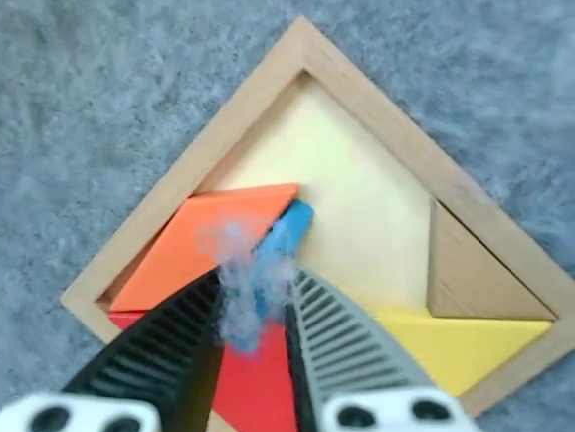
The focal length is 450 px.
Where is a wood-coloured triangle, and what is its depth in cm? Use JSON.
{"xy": [471, 277], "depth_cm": 12.8}
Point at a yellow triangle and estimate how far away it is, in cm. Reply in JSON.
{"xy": [466, 345], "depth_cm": 13.3}
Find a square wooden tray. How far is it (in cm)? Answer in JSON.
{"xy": [238, 116], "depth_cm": 13.0}
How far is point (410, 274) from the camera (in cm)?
13.5
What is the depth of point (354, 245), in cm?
13.7
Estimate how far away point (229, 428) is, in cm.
15.3
